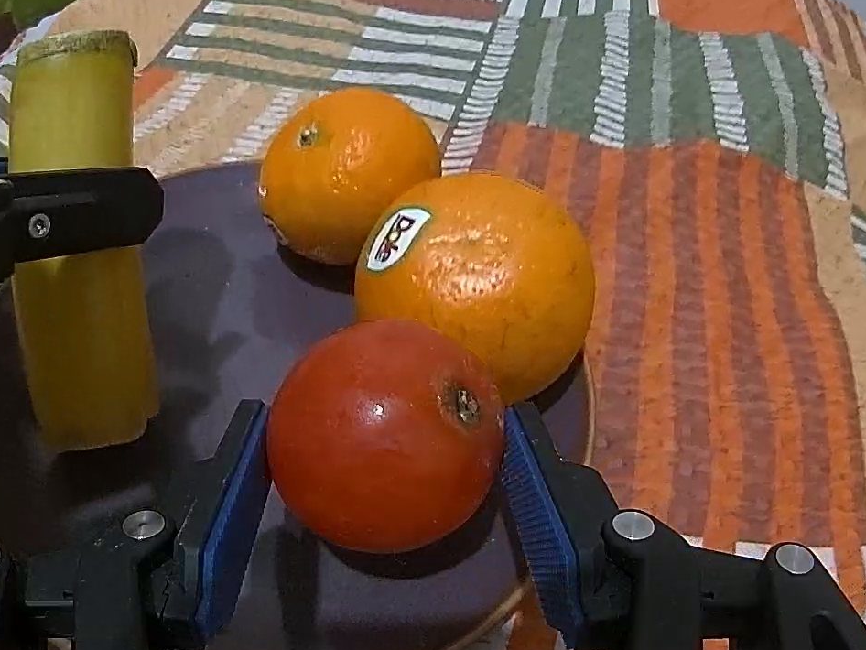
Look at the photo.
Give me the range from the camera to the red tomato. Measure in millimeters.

94 mm

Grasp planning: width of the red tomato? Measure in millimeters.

45 mm

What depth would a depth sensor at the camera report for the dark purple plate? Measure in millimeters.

113 mm

